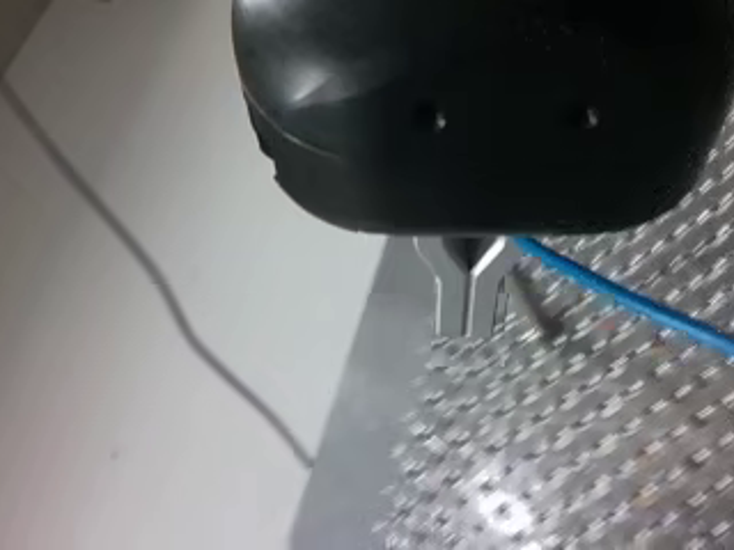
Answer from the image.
range to pixel (508, 459) (cm)	33.5
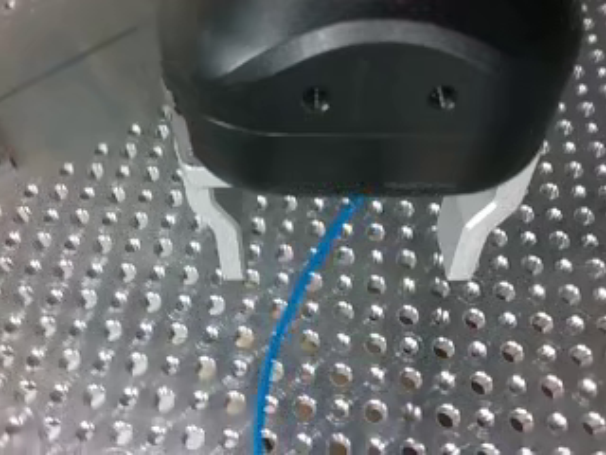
range to pixel (381, 349) (cm)	24.1
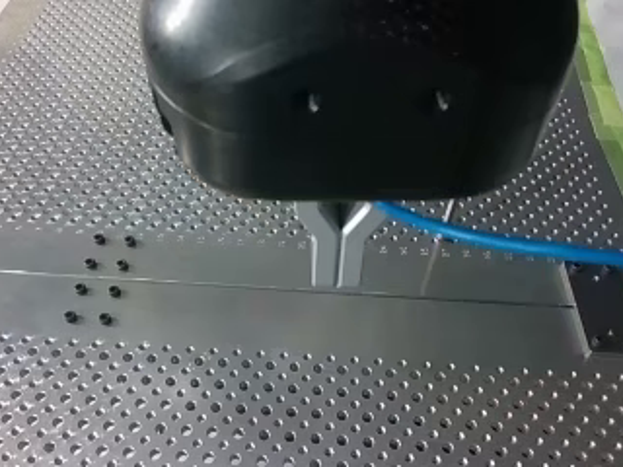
range to pixel (450, 302) (cm)	53.9
